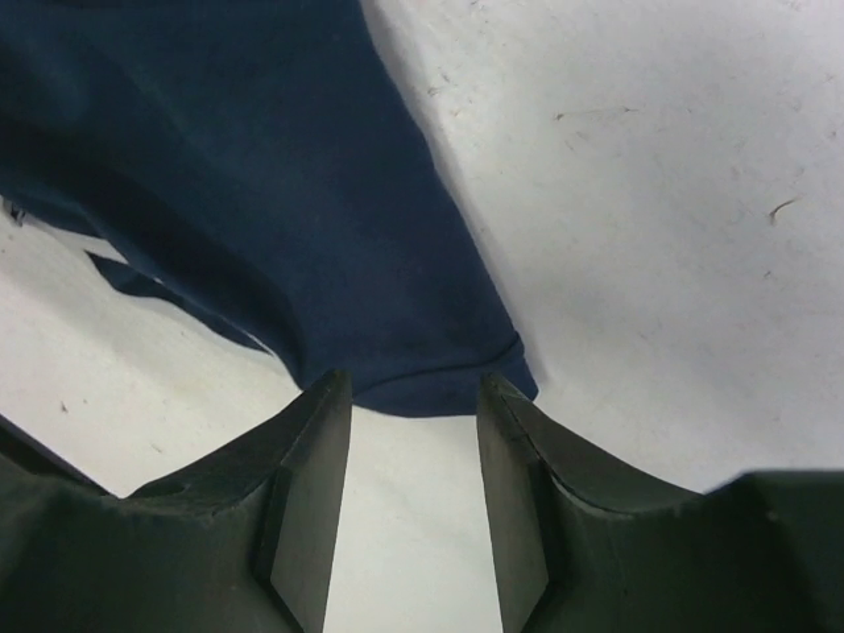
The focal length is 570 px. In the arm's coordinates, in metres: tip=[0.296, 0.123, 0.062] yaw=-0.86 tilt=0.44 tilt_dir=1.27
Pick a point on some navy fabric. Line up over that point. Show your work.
Navy fabric: at (191, 128)
Going straight down, the gripper lands at: (446, 307)
Offset right in the picture ≈ -0.077 m
Offset up in the picture ≈ 0.055 m
Picture right, in the arm's axes = (cos(yaw), sin(yaw)) = (cos(-0.86), sin(-0.86)) = (0.652, -0.758)
Picture up, in the arm's axes = (-sin(yaw), cos(yaw)) = (0.758, 0.652)
Move = offset right × picture right + offset up × picture up = -0.077 × (0.652, -0.758) + 0.055 × (0.758, 0.652) = (-0.009, 0.094) m
New position = tip + move = (0.296, 0.123) + (-0.009, 0.094) = (0.287, 0.217) m
Length of the move = √((-0.009)² + 0.094²) = 0.094 m
Lined up already (within 0.02 m)? 0.094 ≥ 0.02, so no
